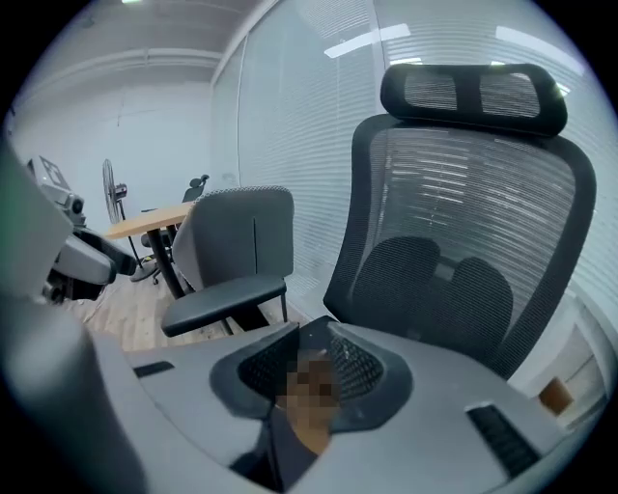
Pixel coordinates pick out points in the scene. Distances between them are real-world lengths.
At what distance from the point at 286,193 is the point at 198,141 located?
2.318 metres

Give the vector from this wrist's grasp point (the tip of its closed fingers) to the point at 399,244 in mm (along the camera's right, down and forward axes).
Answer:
(177, -64, 148)

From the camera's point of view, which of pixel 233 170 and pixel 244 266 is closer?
pixel 244 266

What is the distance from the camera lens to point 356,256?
31.5cm

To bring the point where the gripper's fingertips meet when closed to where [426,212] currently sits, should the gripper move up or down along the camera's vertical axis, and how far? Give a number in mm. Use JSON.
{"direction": "up", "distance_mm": 121}

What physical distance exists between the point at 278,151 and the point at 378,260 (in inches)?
29.07

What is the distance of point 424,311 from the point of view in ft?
0.723

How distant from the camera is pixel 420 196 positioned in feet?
0.738

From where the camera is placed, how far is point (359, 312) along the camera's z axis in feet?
1.088

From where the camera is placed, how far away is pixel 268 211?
42.1cm

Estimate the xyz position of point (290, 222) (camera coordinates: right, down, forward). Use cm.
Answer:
(-7.2, -10.1, 51.4)

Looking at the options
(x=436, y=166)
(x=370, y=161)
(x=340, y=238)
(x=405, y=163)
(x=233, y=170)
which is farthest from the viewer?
(x=233, y=170)

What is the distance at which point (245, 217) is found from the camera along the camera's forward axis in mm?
373

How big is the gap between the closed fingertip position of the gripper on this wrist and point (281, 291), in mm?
197

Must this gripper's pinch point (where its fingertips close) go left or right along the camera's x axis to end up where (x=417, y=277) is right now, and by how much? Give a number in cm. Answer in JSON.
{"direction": "right", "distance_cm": 20.3}

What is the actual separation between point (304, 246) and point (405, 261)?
1.803 feet

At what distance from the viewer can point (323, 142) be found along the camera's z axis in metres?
0.493

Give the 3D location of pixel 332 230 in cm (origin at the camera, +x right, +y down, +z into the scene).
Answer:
(9.3, -8.4, 59.7)

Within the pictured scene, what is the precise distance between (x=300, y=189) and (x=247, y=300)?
559 millimetres

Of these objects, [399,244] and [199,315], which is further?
[399,244]

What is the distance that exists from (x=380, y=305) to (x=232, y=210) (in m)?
0.415

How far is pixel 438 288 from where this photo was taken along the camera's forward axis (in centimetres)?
20.2

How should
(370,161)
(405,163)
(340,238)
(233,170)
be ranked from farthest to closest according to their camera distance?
1. (233,170)
2. (340,238)
3. (370,161)
4. (405,163)

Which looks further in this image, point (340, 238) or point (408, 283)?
point (340, 238)

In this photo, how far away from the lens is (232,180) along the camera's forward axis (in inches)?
48.23

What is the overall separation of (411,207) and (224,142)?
1751 millimetres

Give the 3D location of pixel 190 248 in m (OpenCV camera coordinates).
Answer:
(-0.304, -0.005, 0.311)
